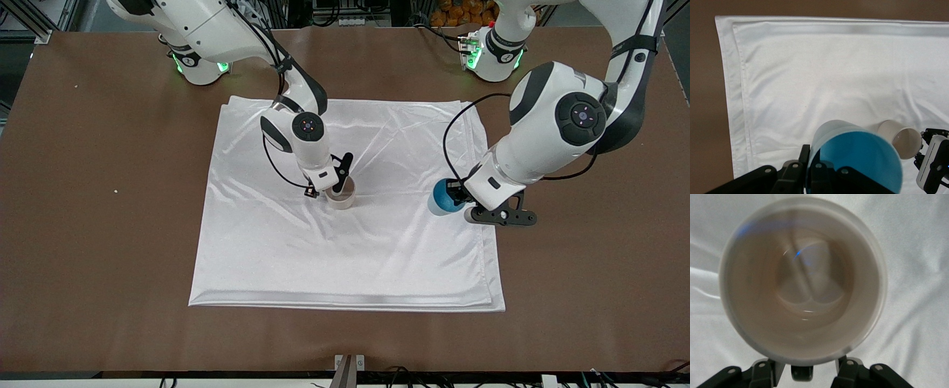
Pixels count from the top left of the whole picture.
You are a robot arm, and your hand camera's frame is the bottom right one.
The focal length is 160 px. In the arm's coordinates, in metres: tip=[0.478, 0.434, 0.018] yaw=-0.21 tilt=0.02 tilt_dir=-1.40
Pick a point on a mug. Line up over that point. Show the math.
Mug: pixel (803, 275)
Going straight down, the gripper lands at: (810, 348)
Offset right in the picture ≈ -0.005 m
Offset up in the picture ≈ 0.077 m
Picture right, in the arm's axes = (cos(yaw), sin(yaw)) = (cos(-0.21), sin(-0.21)) = (0.978, -0.208)
Picture up, in the arm's axes = (-sin(yaw), cos(yaw)) = (0.208, 0.978)
Move = offset right * picture right + offset up * picture up = -0.005 * (0.978, -0.208) + 0.077 * (0.208, 0.978) = (0.011, 0.076) m
New position = tip + move = (0.478, 0.434) + (0.011, 0.076) = (0.489, 0.510) m
Distance to move = sqrt(0.011^2 + 0.076^2) = 0.077 m
Lined up before moving (within 0.02 m)? 0.077 >= 0.02, so no
